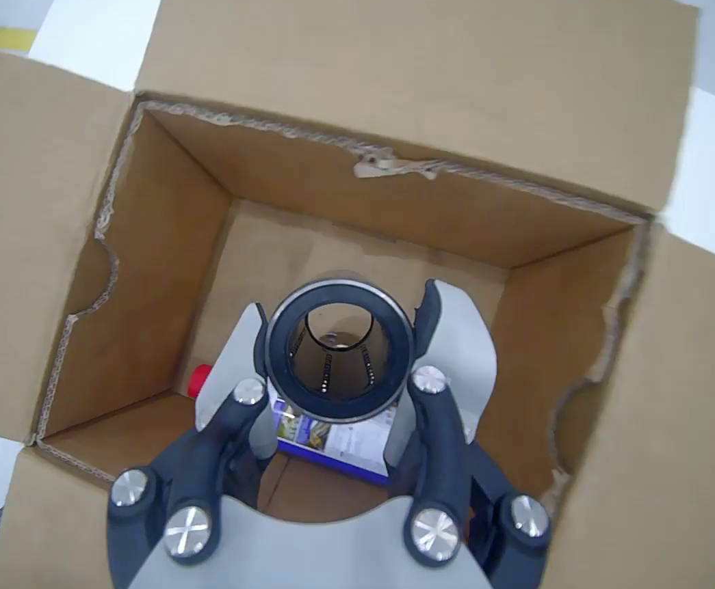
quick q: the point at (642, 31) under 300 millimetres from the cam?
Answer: yes
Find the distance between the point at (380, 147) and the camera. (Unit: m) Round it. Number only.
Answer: 0.18
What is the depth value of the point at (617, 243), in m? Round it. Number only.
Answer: 0.19
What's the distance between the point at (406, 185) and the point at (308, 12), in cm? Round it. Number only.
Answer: 11
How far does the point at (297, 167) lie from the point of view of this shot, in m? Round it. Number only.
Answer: 0.23
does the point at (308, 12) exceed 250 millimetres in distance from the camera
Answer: no
